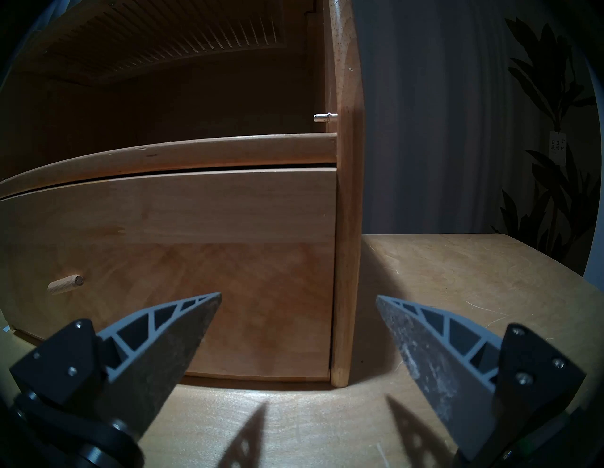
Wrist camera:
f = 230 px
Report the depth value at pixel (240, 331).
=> I'd say 5.9 inches.
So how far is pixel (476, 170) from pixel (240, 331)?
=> I'd say 47.2 inches.
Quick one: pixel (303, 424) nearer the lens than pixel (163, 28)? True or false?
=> true
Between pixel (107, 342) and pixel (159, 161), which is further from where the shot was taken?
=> pixel (159, 161)
